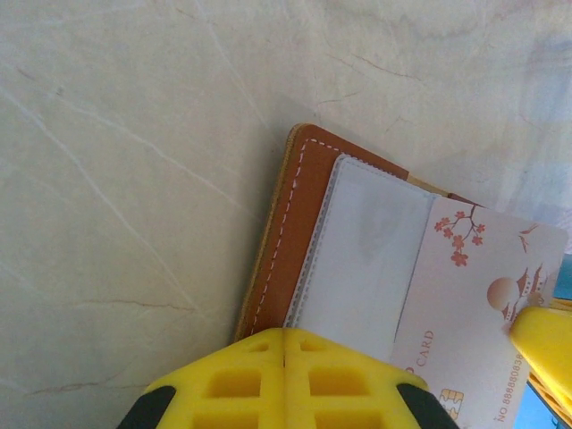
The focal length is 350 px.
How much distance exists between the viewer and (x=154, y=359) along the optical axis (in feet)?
0.252

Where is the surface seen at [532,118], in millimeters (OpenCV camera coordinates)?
(166, -64, 230)

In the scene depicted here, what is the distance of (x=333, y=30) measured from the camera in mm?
96

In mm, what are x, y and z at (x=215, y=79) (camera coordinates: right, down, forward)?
(-14, -29, 75)

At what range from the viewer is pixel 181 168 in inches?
2.89

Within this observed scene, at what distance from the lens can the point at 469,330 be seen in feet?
0.417

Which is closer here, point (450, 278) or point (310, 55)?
point (310, 55)

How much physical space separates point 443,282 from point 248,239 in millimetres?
75

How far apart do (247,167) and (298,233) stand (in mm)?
20

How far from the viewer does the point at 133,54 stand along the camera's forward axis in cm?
6.3

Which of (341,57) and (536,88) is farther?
(536,88)

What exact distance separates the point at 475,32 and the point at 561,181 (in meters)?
0.248

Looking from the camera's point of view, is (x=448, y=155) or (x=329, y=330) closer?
(x=329, y=330)

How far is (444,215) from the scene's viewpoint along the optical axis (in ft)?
0.396

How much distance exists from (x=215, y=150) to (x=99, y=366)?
0.165 ft

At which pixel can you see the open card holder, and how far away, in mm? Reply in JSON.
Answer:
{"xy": [290, 232], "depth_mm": 86}

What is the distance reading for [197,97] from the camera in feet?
0.240

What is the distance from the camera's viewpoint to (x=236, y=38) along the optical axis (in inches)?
3.02
